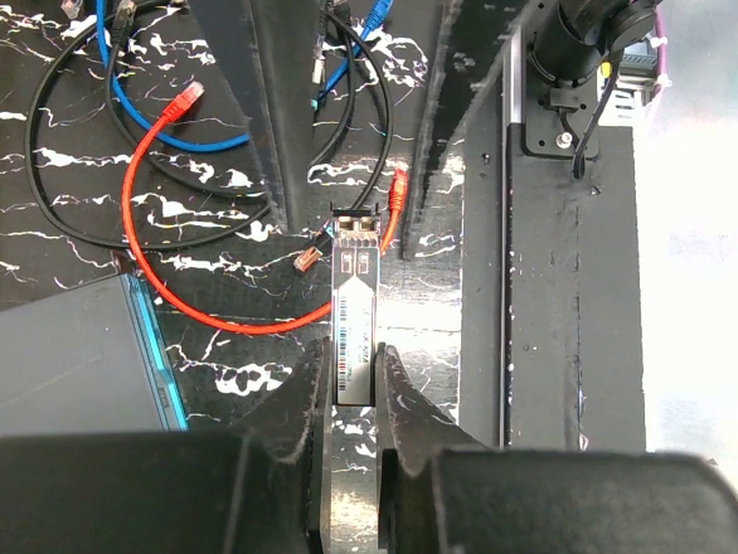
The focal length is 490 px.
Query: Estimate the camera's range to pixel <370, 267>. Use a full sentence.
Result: The depth of pixel <370, 267> is 13.8 centimetres.
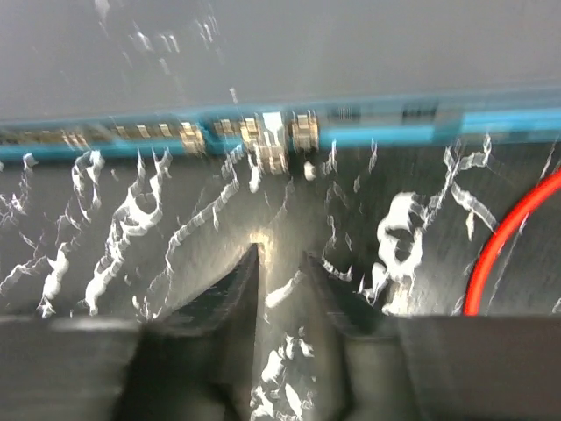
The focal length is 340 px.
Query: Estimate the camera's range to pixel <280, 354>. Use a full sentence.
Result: The depth of pixel <280, 354> is 18.6 centimetres.
